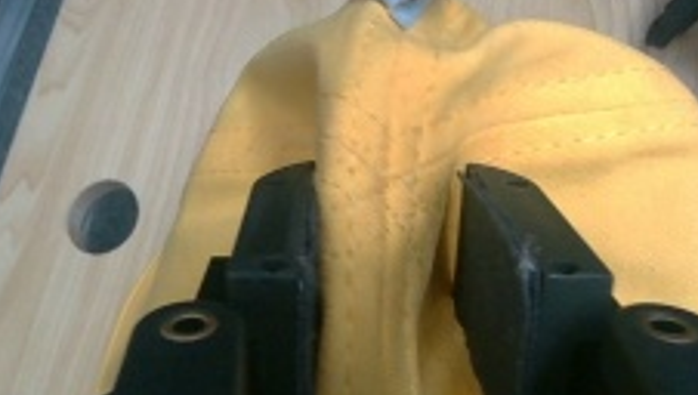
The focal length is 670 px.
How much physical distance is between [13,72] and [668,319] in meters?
1.43

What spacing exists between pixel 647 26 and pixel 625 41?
1.7 centimetres

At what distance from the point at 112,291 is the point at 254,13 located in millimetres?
209

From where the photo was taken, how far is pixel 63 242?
1.406ft

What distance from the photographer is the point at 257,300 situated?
0.251 ft

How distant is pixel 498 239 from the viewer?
0.09 meters

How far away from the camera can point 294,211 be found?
9.1 centimetres

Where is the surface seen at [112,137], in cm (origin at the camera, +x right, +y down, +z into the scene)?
(-16.0, -4.1, 44.9)

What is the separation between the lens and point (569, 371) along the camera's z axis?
7.9 cm

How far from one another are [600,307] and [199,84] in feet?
1.33

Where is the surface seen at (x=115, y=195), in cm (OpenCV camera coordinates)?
(-15.4, -0.1, 43.6)

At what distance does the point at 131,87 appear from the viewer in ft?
1.51

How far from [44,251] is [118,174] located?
6.9cm

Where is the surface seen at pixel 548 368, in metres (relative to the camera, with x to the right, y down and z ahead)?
(0.023, 0.020, 0.079)

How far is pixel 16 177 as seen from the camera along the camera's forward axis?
451 mm

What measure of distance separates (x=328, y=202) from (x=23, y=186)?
0.41m

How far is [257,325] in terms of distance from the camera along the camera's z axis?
0.254ft

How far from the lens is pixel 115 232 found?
16.83 inches
